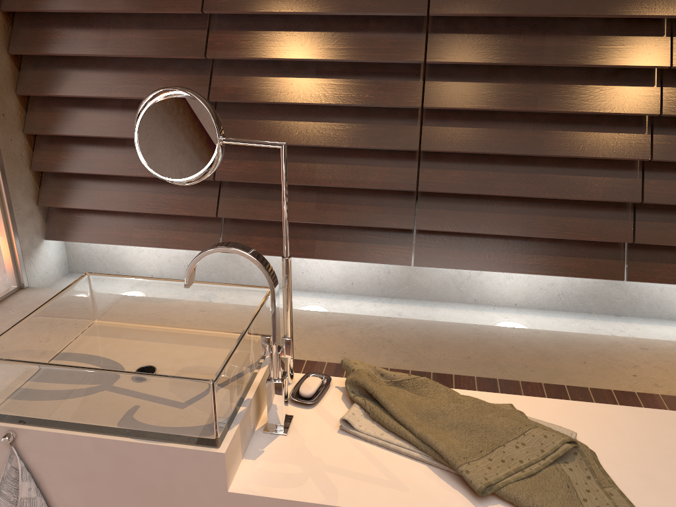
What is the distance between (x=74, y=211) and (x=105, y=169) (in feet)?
1.21

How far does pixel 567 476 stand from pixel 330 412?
0.43 metres

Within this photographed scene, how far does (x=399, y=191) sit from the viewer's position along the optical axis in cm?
281

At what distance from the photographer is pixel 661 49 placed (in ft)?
7.77

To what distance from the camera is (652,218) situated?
2641 mm

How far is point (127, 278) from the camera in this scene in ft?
4.02

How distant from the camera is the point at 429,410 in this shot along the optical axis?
1.07 m

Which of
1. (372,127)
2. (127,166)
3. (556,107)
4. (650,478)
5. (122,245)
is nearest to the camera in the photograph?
(650,478)

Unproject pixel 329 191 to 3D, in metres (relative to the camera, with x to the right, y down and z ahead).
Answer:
(-0.04, -0.30, 2.86)

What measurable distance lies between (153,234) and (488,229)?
1693mm

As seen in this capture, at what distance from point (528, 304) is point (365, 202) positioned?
1008 mm

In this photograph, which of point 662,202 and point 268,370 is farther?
point 662,202

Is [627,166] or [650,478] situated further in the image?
[627,166]

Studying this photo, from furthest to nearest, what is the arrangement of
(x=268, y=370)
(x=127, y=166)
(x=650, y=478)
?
(x=127, y=166), (x=268, y=370), (x=650, y=478)

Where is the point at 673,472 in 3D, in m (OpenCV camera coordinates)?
(0.57, 0.37, 0.99)

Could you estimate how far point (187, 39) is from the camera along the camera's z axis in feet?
8.72

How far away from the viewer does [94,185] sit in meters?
3.03

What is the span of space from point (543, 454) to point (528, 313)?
2.10m

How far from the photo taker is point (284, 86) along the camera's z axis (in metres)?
2.67

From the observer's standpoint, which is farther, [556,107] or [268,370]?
[556,107]

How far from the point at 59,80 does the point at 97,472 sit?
2.40m

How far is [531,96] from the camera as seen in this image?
2.51 metres

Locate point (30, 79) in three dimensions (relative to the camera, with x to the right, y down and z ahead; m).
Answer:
(-1.50, -0.85, 2.85)
